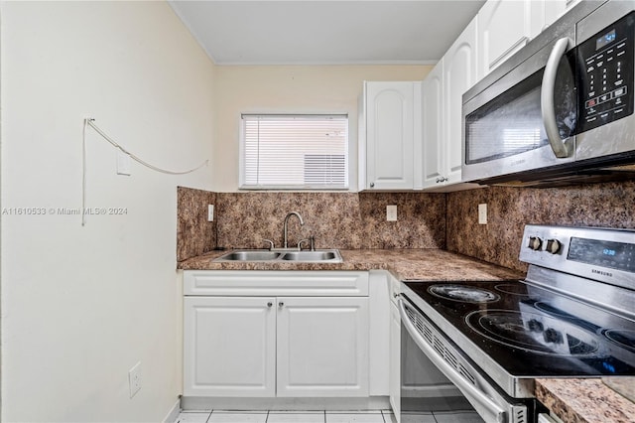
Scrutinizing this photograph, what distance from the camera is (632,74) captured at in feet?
2.13

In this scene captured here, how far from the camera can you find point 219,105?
2.47 m

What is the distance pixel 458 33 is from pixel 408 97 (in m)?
0.52

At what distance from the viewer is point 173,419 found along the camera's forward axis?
1.76 meters

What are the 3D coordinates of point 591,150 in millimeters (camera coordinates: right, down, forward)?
(637, -142, 733)

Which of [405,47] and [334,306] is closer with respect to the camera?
[334,306]

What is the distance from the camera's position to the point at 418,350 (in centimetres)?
118

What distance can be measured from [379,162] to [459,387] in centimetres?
152

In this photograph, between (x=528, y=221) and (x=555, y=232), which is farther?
(x=528, y=221)

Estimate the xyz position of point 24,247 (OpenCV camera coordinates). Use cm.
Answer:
(-81, 10, 88)

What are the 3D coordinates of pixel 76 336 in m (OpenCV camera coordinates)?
(-0.80, 0.42, 1.06)

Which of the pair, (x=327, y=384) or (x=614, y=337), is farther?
(x=327, y=384)

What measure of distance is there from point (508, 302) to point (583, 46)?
782 mm

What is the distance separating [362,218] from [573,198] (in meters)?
1.38

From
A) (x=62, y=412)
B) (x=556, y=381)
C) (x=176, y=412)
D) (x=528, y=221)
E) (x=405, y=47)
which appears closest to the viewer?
(x=556, y=381)

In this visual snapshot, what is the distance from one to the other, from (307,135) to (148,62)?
1.26 meters

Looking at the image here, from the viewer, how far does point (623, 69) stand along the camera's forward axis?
668 mm

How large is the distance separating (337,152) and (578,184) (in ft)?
5.26

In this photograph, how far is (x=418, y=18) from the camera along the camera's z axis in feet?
6.20

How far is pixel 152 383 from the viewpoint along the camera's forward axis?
1.54m

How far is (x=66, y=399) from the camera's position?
40.1 inches

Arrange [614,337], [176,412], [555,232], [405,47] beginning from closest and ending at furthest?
[614,337] < [555,232] < [176,412] < [405,47]

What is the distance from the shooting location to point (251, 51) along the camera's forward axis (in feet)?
7.41
